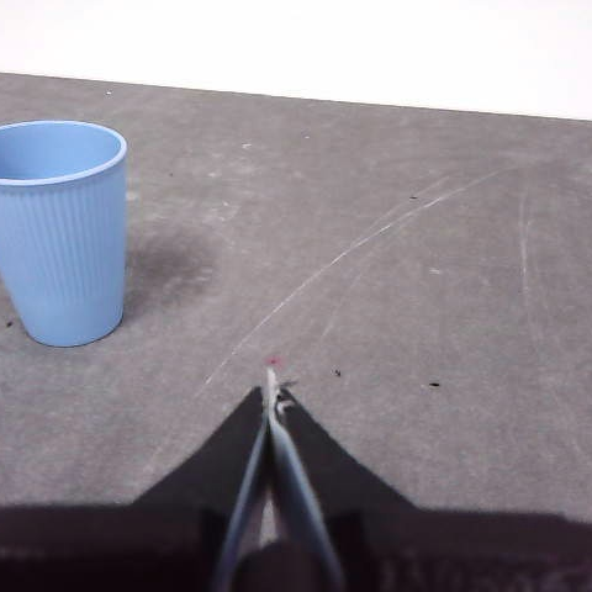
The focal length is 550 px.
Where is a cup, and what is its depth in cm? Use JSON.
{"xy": [43, 184], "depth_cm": 25.0}
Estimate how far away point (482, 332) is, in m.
0.339
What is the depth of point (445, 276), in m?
0.387
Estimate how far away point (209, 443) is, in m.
0.099
